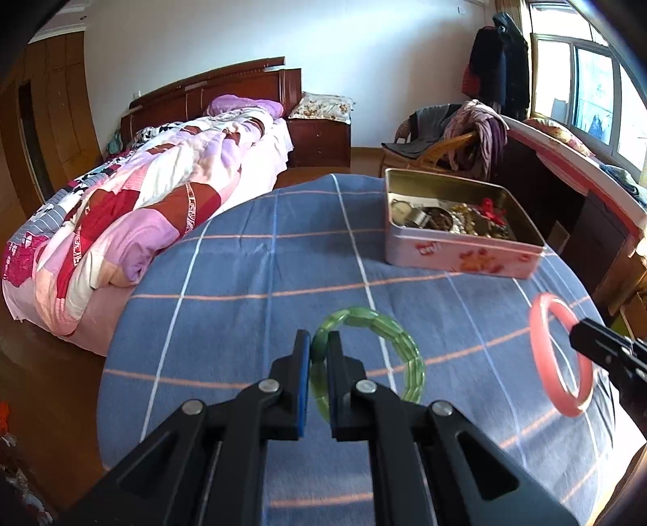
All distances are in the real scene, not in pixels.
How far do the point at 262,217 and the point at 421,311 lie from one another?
222mm

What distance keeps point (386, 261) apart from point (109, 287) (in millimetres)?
607

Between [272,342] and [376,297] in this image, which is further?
[376,297]

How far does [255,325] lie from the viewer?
0.204 m

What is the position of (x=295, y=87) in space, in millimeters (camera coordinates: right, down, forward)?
(-176, -1598, 1654)

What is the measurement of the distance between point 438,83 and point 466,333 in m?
2.597

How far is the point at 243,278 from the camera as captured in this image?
0.241 metres

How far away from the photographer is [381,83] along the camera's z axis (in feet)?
5.632

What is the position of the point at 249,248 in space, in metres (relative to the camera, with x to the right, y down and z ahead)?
(-0.075, -0.031, 0.271)

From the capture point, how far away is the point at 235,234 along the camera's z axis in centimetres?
28.7

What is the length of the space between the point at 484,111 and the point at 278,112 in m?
1.477

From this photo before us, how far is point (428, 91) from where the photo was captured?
5.588 ft

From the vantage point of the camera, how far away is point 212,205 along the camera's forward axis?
2.021 ft

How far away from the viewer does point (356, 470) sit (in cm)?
11.7

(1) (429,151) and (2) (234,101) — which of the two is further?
(2) (234,101)

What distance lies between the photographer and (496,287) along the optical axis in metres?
0.217

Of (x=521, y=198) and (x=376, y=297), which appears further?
(x=521, y=198)

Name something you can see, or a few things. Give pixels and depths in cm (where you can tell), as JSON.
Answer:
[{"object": "patchwork quilt", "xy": [141, 210], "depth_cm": 46.6}, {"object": "green beaded bracelet", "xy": [404, 343]}, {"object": "blue checked tablecloth", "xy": [242, 283], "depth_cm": 23.7}, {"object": "pink bangle", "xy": [557, 356]}, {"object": "tin", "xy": [456, 255], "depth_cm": 22.3}]
